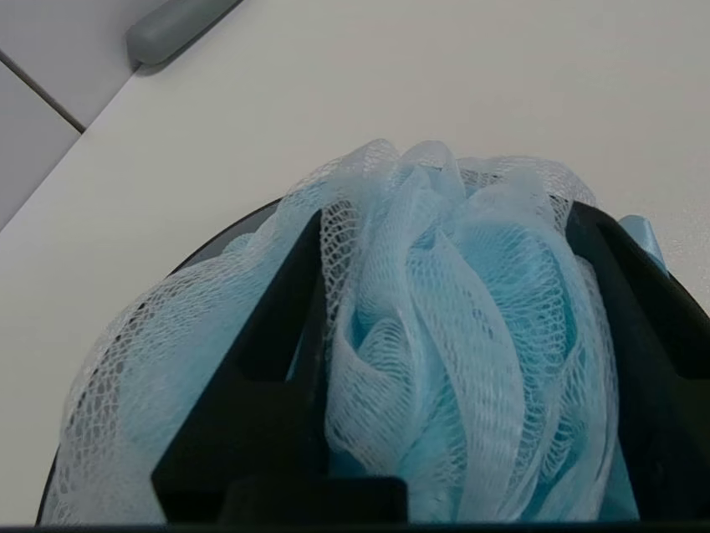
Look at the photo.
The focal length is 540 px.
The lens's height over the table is 20.0 centimeters.
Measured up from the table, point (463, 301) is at 11.0 centimeters.
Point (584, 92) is 0.0 centimeters above the table.
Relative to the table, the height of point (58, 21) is 4.6 centimeters.
